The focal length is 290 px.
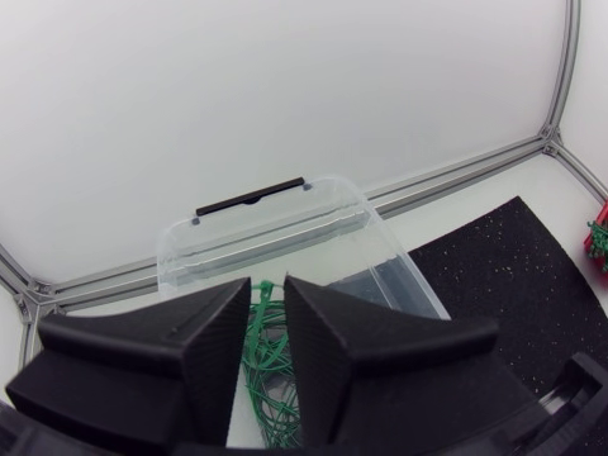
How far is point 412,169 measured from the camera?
501mm

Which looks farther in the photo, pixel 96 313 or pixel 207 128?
pixel 96 313

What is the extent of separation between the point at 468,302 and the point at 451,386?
391 millimetres

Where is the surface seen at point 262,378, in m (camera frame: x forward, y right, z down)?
(0.285, -0.041, 0.167)

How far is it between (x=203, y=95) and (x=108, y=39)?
4.94 inches

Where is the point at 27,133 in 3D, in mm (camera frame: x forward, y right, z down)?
(201, -315, -104)

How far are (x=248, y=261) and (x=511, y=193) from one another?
1.854 feet

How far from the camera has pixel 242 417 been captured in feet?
0.92

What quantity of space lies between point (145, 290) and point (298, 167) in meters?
0.30

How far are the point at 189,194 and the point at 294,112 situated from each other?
17.6 cm

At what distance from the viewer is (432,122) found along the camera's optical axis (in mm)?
438

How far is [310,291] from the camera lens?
0.08 metres

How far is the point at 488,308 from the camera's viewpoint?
13.70 inches

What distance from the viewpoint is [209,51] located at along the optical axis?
0.24m

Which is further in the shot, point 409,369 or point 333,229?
point 333,229

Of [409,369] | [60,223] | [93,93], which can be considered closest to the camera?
[409,369]

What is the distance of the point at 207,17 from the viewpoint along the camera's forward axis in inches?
8.49

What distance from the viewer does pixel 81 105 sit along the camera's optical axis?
219 millimetres

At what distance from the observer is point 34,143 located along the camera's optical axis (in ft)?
0.70

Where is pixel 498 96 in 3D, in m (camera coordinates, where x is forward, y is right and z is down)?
(0.455, 0.420, -0.258)

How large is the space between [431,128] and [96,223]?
55.6cm

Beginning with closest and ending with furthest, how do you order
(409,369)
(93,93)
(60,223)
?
(409,369)
(93,93)
(60,223)
